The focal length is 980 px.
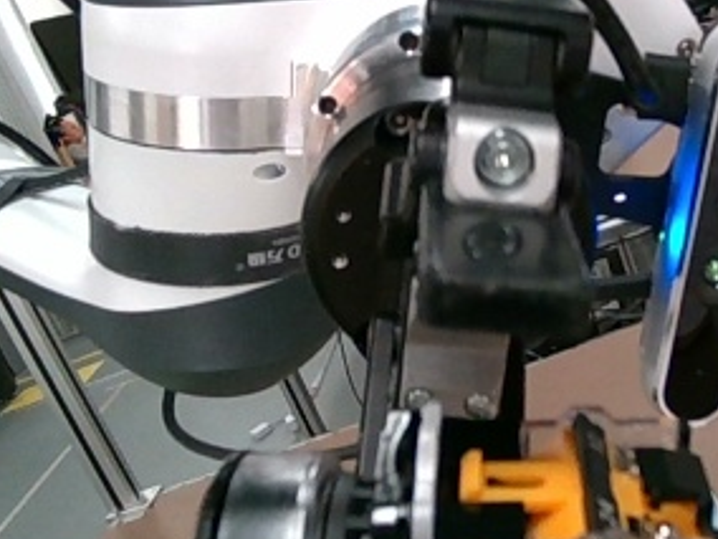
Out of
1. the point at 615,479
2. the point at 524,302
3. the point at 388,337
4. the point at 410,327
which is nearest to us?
the point at 615,479

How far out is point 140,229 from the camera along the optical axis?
0.339m

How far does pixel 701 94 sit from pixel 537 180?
63mm

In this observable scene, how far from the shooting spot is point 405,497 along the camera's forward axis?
127 mm

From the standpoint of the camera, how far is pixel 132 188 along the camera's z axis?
333mm

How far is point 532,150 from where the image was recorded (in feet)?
0.568

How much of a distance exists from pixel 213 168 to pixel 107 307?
7.2 cm

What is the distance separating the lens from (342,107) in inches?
10.06

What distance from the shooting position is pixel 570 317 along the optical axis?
0.526ft

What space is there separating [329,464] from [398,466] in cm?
1.0

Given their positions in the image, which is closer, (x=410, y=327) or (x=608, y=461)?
(x=608, y=461)

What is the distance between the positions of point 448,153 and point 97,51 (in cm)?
18.6

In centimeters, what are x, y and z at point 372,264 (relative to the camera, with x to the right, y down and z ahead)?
(0.4, -0.1, 25.3)

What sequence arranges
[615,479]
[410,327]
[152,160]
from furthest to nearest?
1. [152,160]
2. [410,327]
3. [615,479]

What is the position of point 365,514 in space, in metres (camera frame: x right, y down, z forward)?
(0.001, 0.032, 0.130)

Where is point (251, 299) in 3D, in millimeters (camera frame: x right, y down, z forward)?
(-34, 10, 339)

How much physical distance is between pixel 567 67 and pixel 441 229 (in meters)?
0.041

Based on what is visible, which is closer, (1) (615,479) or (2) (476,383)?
(1) (615,479)

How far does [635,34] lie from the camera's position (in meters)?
0.252

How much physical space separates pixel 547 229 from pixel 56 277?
0.250m

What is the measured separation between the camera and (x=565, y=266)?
163mm

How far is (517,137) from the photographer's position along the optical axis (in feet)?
0.570

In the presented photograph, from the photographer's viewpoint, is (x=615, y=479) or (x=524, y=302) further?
(x=524, y=302)
